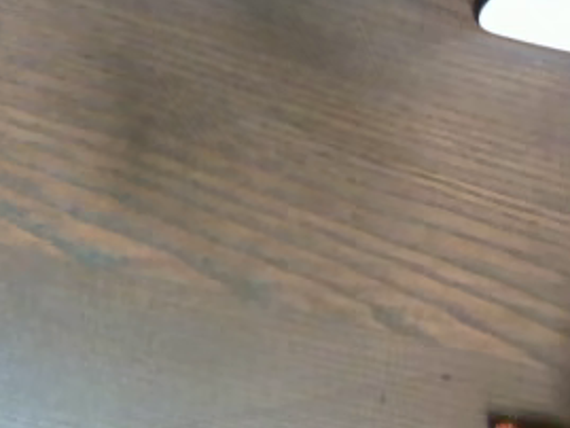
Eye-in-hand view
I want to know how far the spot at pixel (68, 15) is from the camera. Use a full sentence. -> Measured from the camera, the spot at pixel (68, 15) is 368 millimetres away.
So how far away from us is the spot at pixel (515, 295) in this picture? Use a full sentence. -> The depth of the spot at pixel (515, 295) is 414 millimetres.
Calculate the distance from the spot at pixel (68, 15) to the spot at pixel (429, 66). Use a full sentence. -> The distance of the spot at pixel (68, 15) from the spot at pixel (429, 66) is about 207 millimetres.
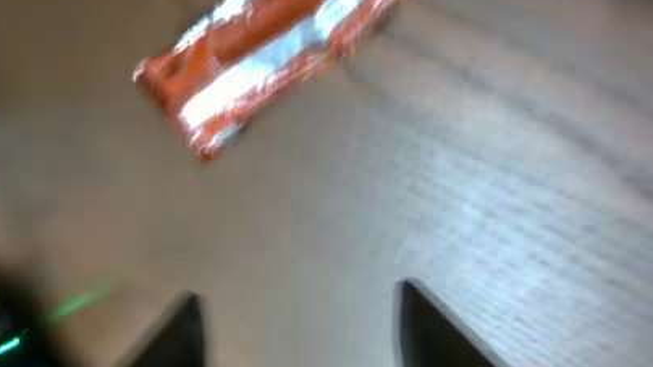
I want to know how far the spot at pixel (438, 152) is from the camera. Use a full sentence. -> Measured from the camera, the spot at pixel (438, 152) is 167 millimetres away.
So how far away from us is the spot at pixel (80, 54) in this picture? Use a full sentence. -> The depth of the spot at pixel (80, 54) is 273 millimetres.
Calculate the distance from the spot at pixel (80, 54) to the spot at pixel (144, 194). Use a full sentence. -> The distance of the spot at pixel (80, 54) from the spot at pixel (144, 194) is about 85 millimetres.
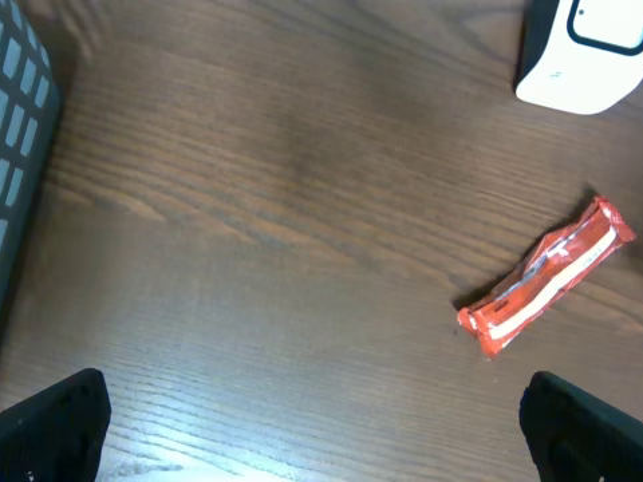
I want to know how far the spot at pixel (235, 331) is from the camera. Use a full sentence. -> Measured from the camera, the spot at pixel (235, 331) is 349 millimetres away.
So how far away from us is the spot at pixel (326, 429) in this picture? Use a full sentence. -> The depth of the spot at pixel (326, 429) is 349 millimetres.
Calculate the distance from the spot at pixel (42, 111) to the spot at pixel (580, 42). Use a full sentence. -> The distance of the spot at pixel (42, 111) from the spot at pixel (580, 42) is about 415 millimetres.
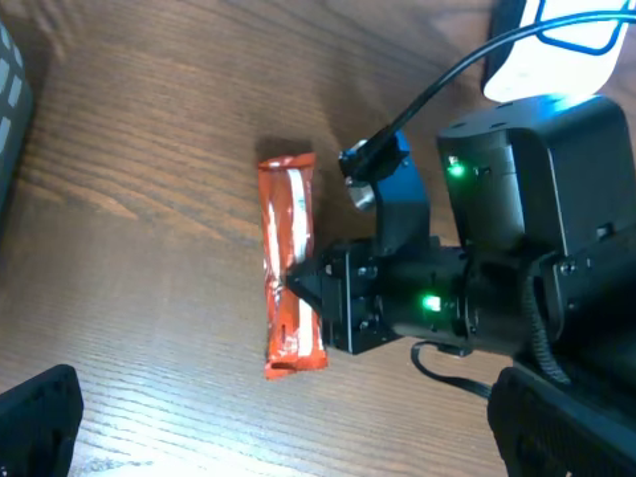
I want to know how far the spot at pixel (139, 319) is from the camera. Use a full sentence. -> Measured from the camera, the spot at pixel (139, 319) is 335 millimetres away.
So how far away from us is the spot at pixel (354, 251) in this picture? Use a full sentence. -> The depth of the spot at pixel (354, 251) is 255 millimetres.
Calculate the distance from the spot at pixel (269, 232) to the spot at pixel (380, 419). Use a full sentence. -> The distance of the spot at pixel (269, 232) from the spot at pixel (380, 419) is about 181 millimetres.
